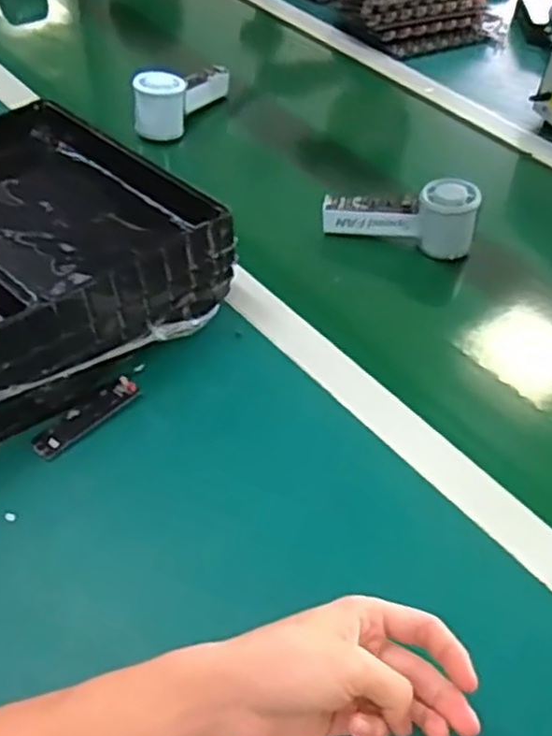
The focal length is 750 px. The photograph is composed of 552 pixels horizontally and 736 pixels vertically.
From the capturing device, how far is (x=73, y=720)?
368 mm

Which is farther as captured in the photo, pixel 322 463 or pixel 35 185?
pixel 35 185

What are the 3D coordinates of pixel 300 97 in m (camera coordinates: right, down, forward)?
(0.054, -0.592, 1.675)

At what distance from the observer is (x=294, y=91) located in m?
1.662

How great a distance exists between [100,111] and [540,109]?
107.5 centimetres

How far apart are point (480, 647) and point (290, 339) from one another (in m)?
0.305

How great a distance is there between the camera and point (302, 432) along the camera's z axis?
0.603 metres

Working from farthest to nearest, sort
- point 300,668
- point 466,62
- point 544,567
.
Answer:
1. point 466,62
2. point 544,567
3. point 300,668

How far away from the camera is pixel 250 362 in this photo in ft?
2.103

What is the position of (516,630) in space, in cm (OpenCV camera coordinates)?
(15.7, 17.2, 47.8)

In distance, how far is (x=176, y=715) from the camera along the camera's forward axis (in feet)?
1.234

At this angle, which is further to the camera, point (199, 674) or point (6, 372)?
point (6, 372)

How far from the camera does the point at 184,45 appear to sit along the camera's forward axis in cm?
211.0

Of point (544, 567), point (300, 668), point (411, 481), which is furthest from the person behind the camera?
point (411, 481)

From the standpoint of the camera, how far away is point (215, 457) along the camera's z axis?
0.578 meters

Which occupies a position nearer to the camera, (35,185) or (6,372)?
(6,372)

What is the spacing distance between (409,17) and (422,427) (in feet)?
2.324

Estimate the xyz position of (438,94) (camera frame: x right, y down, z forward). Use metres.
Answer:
(0.210, -0.351, 0.981)

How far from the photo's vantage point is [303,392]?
629 millimetres

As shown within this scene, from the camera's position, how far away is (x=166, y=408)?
59.8 cm

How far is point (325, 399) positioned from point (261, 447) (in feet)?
0.245

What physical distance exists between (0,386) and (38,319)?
5.6cm

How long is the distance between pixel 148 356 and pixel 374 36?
2.166ft
